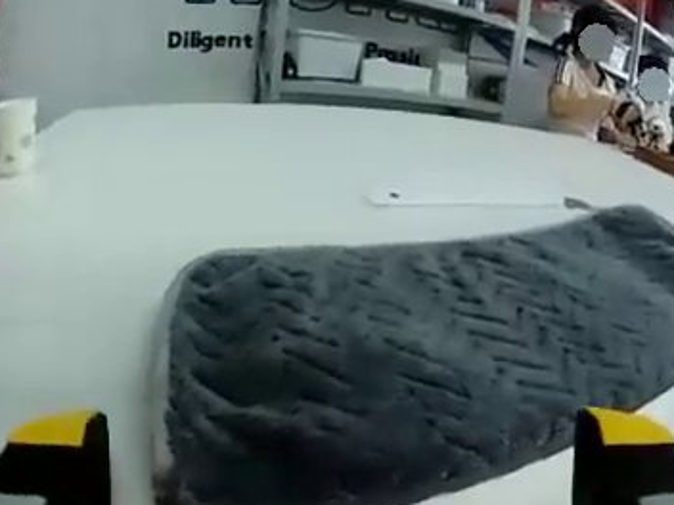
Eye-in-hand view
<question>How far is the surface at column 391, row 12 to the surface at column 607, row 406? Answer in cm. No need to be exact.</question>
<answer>287</answer>
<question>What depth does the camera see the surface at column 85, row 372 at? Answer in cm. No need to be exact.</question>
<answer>15</answer>
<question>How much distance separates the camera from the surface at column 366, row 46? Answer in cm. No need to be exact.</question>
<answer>251</answer>
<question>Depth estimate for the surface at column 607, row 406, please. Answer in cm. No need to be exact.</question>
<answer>16</answer>
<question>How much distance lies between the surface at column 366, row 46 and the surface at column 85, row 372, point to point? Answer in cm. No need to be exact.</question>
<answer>280</answer>
